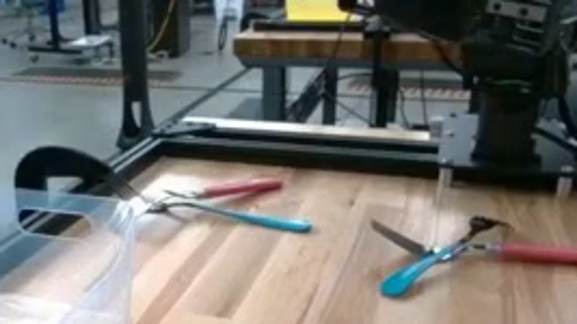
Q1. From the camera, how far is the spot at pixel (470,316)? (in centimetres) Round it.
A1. 48 centimetres

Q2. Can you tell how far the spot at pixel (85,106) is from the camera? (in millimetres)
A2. 4777 millimetres

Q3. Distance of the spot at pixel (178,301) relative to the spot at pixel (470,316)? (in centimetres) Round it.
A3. 20 centimetres

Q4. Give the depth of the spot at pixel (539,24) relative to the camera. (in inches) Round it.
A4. 22 inches

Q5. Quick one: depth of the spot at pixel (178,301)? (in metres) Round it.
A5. 0.48 metres

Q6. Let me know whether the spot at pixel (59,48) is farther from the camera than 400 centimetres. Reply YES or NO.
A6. YES

